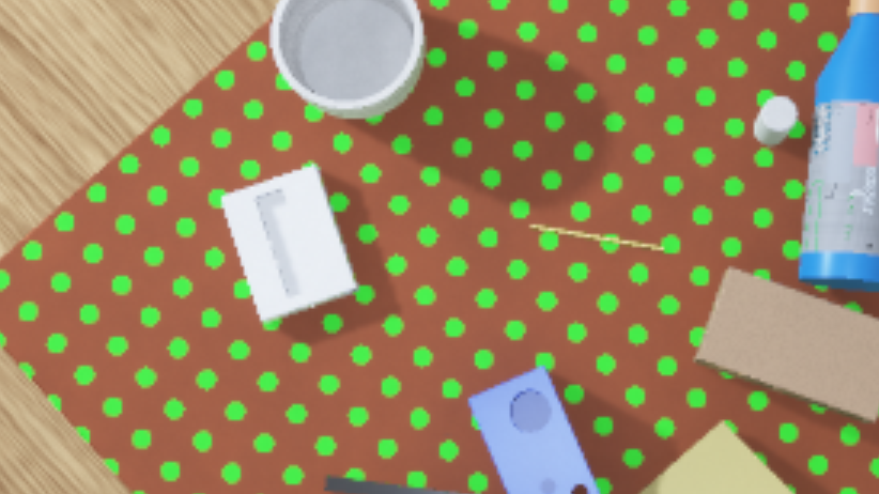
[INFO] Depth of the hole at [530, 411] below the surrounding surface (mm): 23
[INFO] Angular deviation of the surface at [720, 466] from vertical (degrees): 53
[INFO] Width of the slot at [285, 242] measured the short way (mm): 18
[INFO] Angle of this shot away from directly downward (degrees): 8
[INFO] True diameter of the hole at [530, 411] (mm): 24
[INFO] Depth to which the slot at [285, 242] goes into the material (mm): 6
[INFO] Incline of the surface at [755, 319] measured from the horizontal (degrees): 0
